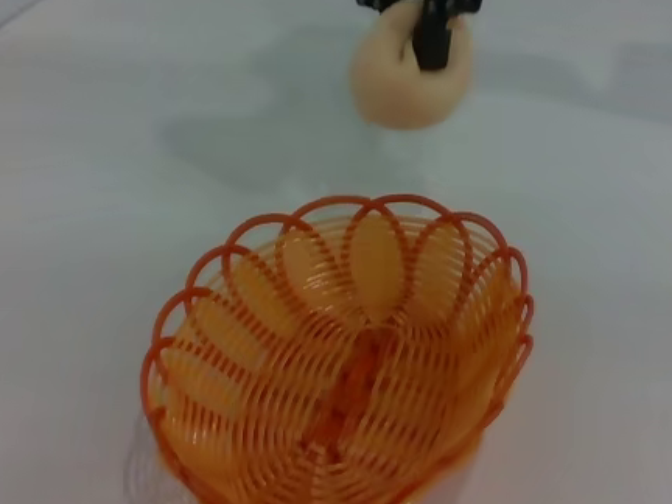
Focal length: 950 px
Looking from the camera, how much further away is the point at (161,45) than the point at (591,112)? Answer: I'd say 89 mm.
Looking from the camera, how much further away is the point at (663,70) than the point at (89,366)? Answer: I'd say 239 mm.
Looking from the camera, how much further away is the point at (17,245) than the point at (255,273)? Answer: I'd say 86 mm.
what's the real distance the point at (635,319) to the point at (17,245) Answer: I get 295 mm.
